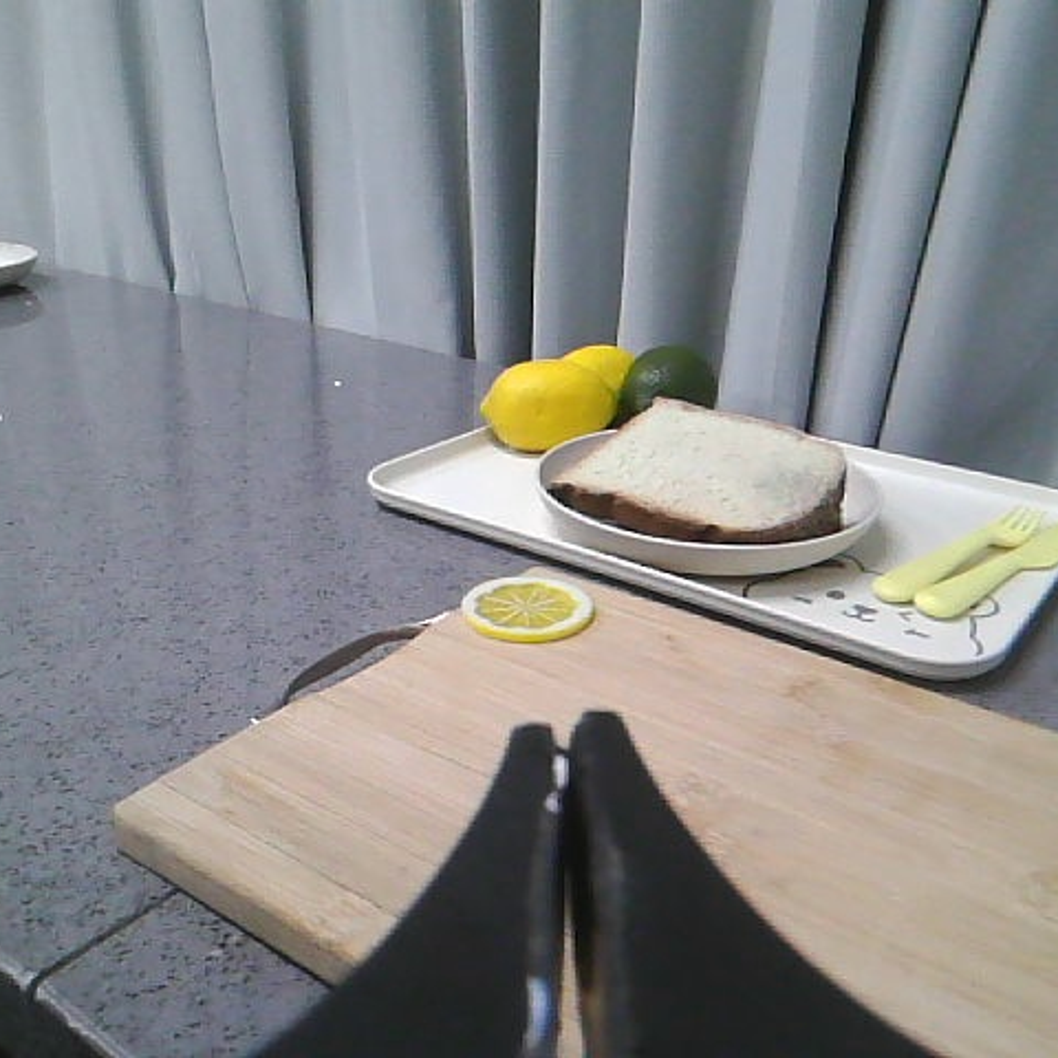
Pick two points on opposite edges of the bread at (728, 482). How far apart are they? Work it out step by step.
True span: about 14.1 cm
Endpoints: (592, 451), (841, 508)
Span in the image = sqrt((841 - 592)^2 + (508 - 451)^2) = 255 px
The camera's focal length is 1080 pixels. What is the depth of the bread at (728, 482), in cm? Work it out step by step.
Distance = focal length * true span / span in the image = 1080 * 14.1 / 255 = 59.7 cm
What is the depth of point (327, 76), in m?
1.048
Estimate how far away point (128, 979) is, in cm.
30.6
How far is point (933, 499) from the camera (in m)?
0.679
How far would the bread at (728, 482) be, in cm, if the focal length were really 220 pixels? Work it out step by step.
Distance = focal length * true span / span in the image = 220 * 14.1 / 255 = 12.2 cm
